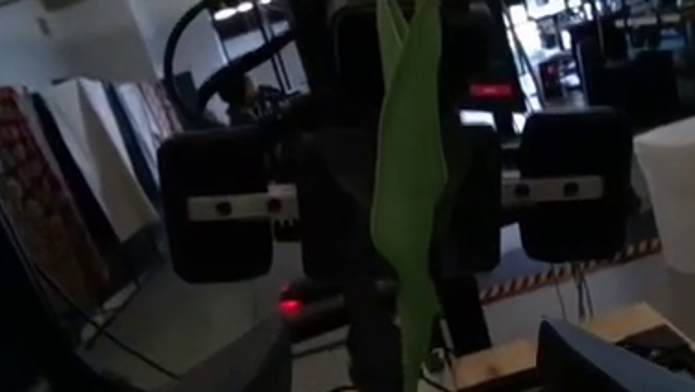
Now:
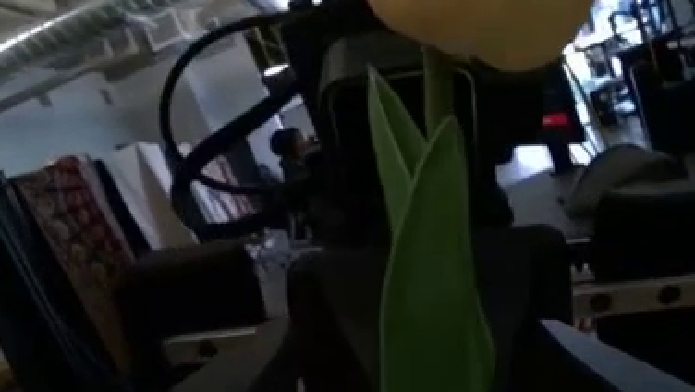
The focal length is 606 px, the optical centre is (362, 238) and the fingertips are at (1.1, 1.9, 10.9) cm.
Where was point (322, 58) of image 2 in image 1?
[326, 2]
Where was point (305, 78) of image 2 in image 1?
[304, 23]
